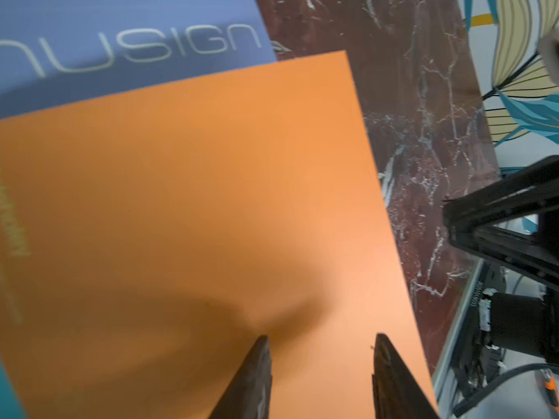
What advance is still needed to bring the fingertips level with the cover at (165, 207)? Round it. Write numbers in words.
two centimetres
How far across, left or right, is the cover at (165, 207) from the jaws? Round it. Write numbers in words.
five centimetres left
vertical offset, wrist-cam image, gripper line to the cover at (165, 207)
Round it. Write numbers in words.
four centimetres up
